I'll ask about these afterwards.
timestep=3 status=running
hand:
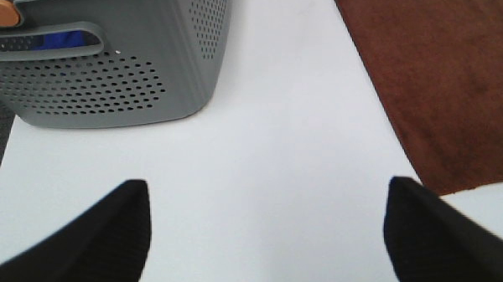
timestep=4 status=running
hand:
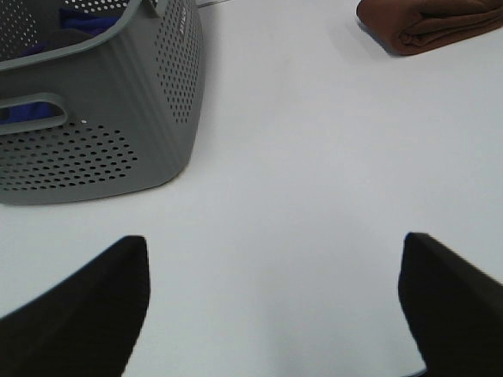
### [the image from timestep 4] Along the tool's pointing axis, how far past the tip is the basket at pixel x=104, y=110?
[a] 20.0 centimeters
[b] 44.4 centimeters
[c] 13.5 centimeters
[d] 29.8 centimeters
[a] 20.0 centimeters

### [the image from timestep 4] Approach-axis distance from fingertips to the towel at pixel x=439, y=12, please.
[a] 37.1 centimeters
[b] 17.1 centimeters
[a] 37.1 centimeters

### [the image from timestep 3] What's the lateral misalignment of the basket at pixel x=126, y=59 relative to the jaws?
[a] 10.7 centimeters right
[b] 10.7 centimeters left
[b] 10.7 centimeters left

